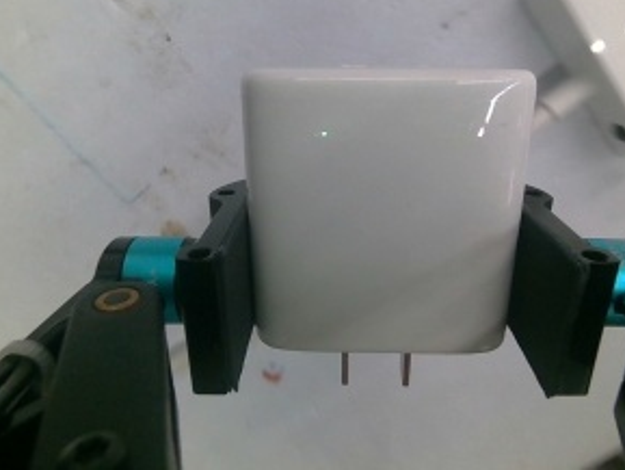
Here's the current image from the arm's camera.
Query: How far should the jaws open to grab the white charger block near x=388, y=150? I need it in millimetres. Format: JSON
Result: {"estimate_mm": 49}
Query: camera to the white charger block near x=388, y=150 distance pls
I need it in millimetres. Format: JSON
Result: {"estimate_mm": 80}
